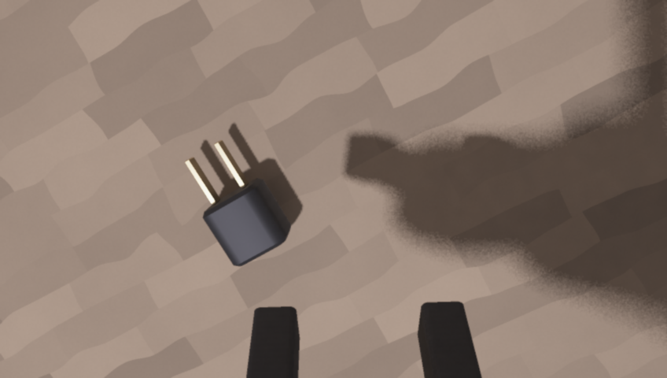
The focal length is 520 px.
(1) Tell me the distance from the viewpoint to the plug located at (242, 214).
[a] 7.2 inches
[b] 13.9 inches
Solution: a
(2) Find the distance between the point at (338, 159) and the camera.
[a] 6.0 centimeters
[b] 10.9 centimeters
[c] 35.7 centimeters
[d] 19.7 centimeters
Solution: d
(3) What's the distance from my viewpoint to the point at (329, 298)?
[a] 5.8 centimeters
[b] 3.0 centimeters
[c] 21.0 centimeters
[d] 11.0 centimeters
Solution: c
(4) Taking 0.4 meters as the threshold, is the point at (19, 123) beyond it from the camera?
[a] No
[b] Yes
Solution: a
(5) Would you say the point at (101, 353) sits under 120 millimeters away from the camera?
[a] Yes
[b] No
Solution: b
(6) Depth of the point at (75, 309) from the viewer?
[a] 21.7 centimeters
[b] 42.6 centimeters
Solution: a
